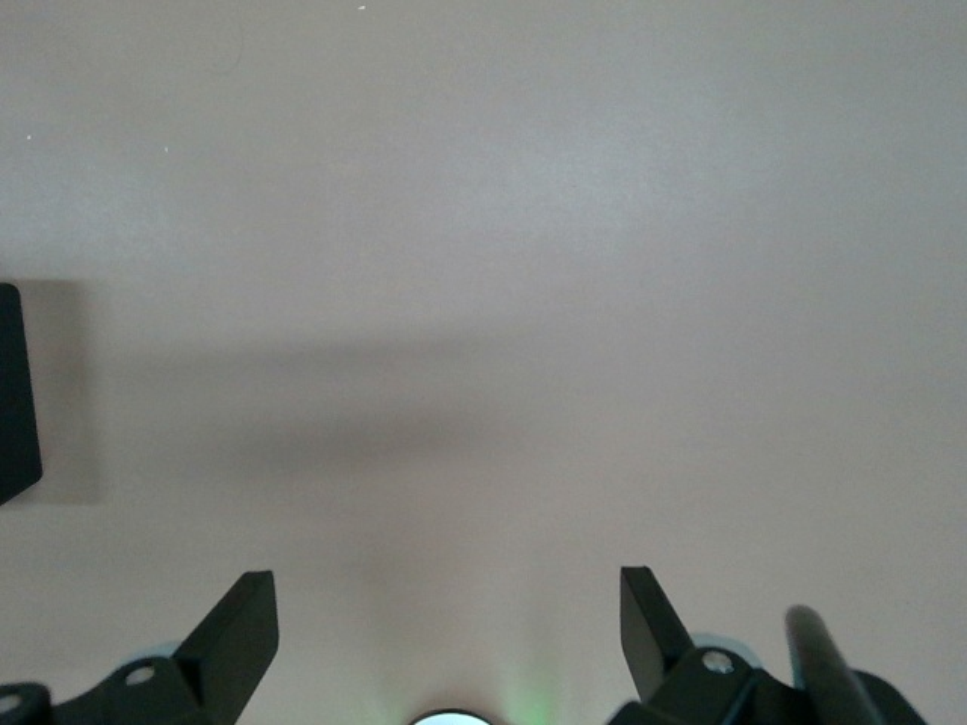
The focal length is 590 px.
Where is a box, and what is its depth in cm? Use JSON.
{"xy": [14, 393], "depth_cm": 60.2}
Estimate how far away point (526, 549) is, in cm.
66.3
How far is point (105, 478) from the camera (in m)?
0.655
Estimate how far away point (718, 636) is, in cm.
68.2
